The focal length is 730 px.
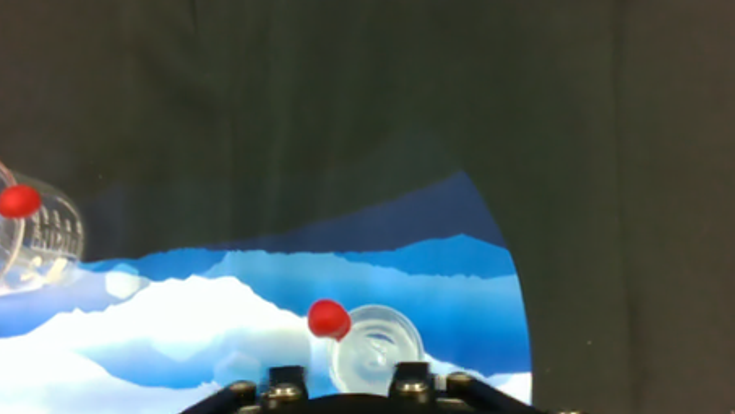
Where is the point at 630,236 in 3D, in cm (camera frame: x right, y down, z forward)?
(14.4, 1.6, 40.5)

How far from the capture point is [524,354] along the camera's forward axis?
39.7 cm

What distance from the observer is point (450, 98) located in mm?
415

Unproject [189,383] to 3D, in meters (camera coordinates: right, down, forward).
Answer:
(-0.096, 0.095, 0.394)

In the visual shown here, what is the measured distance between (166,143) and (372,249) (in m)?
0.131

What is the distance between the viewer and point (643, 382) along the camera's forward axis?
1.296 feet

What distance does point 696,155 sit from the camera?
411 mm

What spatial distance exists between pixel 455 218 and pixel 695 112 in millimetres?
147

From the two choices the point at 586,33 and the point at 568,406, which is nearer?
the point at 568,406

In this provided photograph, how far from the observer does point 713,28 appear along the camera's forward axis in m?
0.420

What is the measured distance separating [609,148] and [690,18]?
0.090 m

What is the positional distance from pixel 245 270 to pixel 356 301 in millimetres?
63

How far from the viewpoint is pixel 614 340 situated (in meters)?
0.398

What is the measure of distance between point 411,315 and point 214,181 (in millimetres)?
132

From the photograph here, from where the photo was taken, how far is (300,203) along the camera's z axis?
0.407m

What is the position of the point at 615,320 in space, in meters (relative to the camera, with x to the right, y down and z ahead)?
(0.133, 0.061, 0.399)

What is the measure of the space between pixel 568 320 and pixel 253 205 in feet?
0.599

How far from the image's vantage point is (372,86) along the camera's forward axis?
41.6cm

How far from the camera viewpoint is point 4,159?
1.345ft
